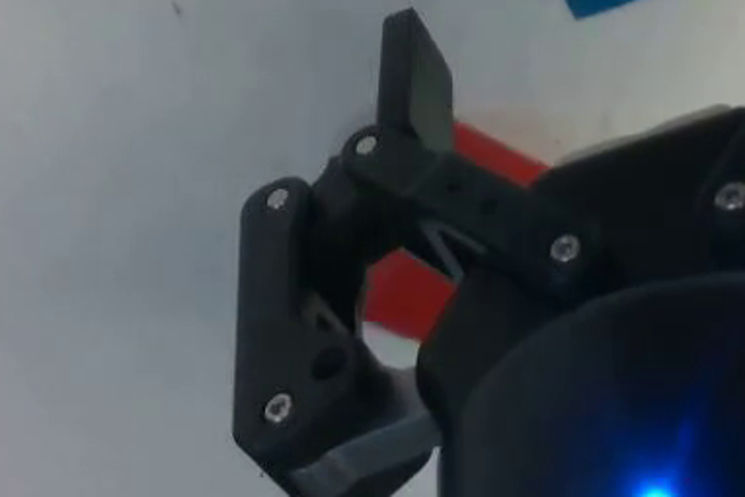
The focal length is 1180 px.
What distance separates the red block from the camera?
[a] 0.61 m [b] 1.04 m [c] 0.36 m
[c] 0.36 m
